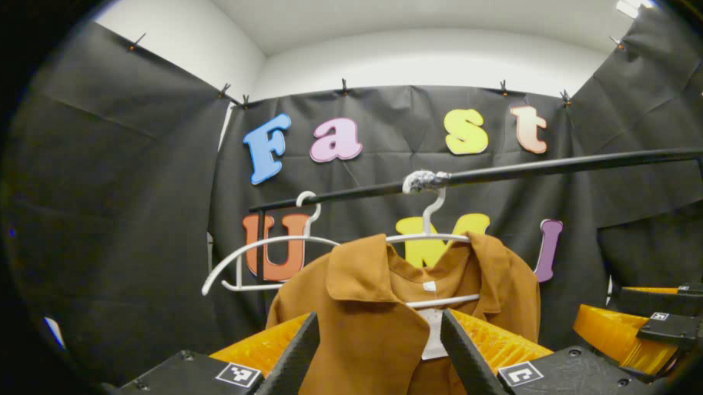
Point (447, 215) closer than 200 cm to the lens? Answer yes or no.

Yes

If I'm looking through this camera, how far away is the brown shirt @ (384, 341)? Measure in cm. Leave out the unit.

21.1

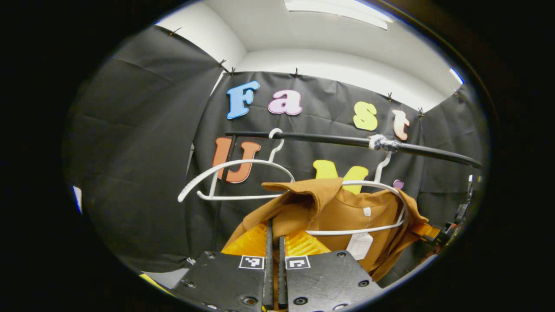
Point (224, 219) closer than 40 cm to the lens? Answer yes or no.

No

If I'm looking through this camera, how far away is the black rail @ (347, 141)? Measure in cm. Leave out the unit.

20.9

